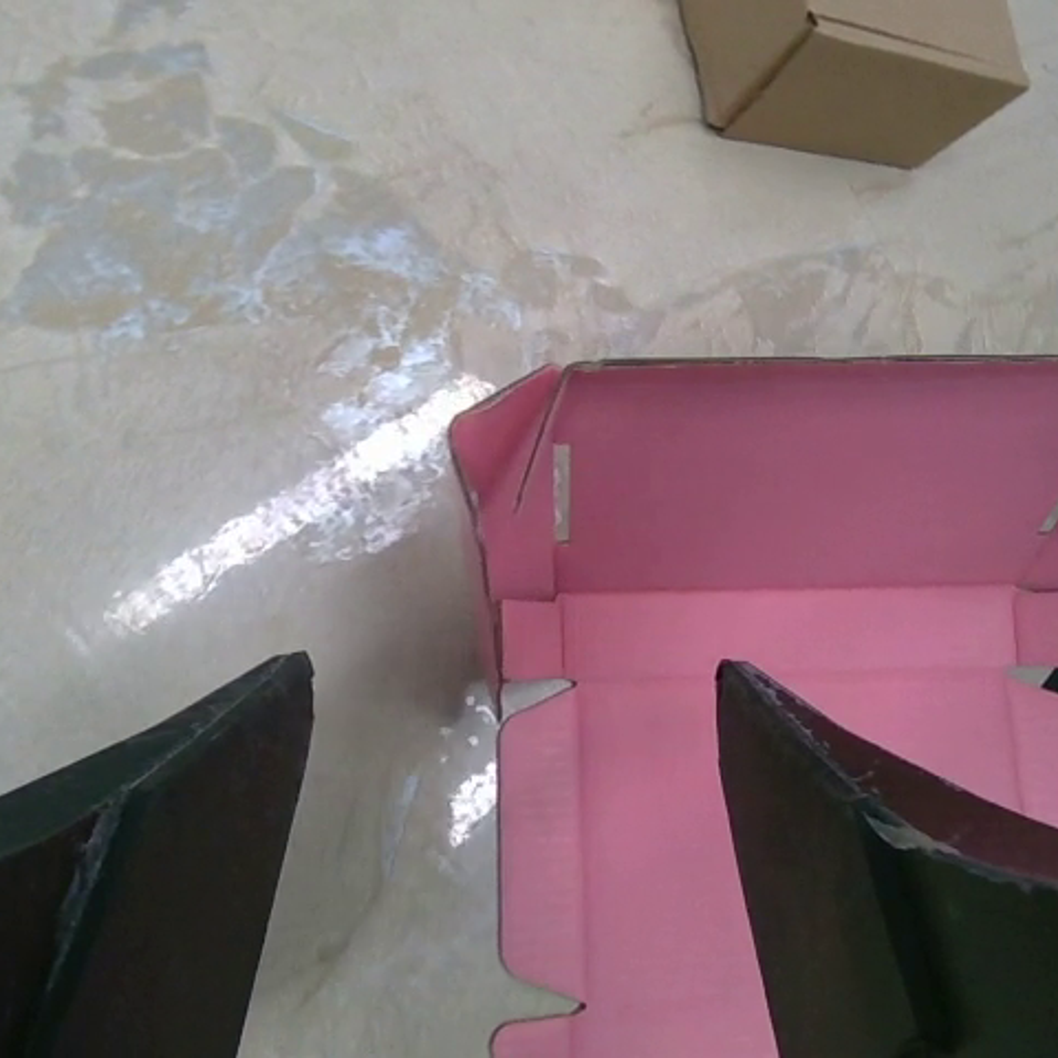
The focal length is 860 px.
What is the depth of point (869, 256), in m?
0.310
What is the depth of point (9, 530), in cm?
18.8
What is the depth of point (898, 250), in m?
0.316
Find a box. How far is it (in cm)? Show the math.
Location: (884, 82)
Edge pixels: (702, 83), (1026, 83)
Apparent size = 1026 - 702 = 324 px
Physical size ≈ 10.6 cm
Distance from the camera = focal length · physical size / apparent size = 860 · 10.6 / 324 = 28.1 cm
